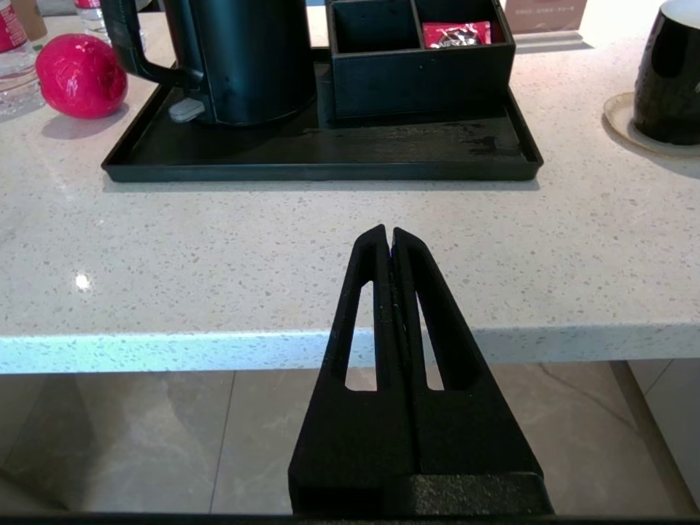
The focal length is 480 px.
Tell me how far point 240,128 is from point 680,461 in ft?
3.667

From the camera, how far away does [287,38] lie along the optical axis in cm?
41.5

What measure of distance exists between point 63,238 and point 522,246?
0.330m

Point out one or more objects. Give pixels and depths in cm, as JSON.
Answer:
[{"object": "red ball", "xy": [79, 75], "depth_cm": 42.9}]

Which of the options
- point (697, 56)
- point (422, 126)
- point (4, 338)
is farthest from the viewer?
point (422, 126)

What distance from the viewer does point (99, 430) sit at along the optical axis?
3.913 ft

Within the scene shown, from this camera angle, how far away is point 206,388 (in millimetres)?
1256

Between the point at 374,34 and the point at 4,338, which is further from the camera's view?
the point at 374,34

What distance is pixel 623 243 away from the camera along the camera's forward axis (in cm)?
32.2

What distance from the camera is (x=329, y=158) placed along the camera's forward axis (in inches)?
15.98

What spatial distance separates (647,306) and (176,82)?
0.393 metres

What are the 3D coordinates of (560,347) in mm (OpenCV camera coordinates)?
(128, 51, 285)

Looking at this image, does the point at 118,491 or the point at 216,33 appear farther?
the point at 118,491

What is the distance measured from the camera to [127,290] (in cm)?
30.7

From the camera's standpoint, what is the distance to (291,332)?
27.7 centimetres

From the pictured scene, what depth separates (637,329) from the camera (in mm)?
275

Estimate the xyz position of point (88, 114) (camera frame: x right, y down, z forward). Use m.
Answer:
(-0.253, -0.143, 0.454)

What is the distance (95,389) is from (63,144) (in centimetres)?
102.9
